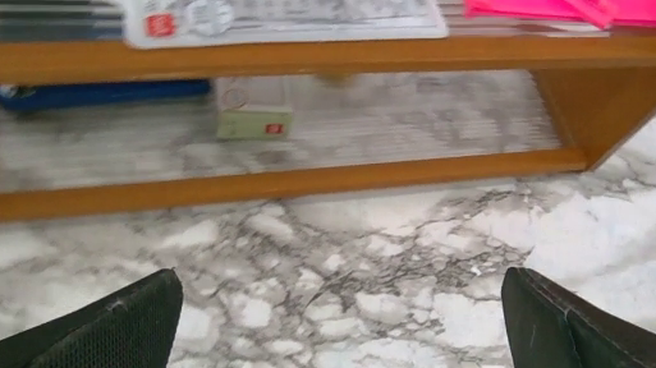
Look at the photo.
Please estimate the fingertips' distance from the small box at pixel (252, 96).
Approximately 284 millimeters.
